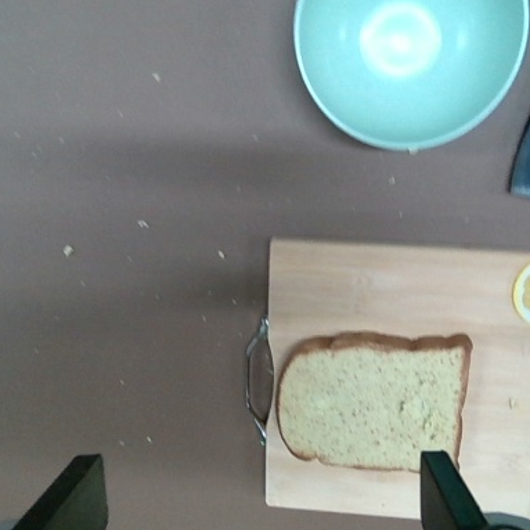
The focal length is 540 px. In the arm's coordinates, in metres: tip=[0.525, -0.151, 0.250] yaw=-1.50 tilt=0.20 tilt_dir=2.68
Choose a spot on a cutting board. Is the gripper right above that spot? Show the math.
Cutting board: at (328, 287)
Where the gripper would land: (313, 254)
Gap right in the picture ≈ 0.011 m
Gap up in the picture ≈ -0.025 m
Picture right, in the arm's axes = (cos(yaw), sin(yaw)) = (cos(-1.50), sin(-1.50)) = (0.071, -0.997)
Picture up, in the arm's axes = (-sin(yaw), cos(yaw)) = (0.997, 0.071)
Move = gap right · picture right + gap up · picture up = 0.011 · (0.071, -0.997) + (-0.025) · (0.997, 0.071) = (-0.024, -0.013) m
Target = tip + move = (0.525, -0.151) + (-0.024, -0.013) = (0.501, -0.164) m
Distance to move = √((-0.024)² + (-0.013)²) = 0.027 m
Lined up (within 0.02 m)? 0.027 ≥ 0.02, so no
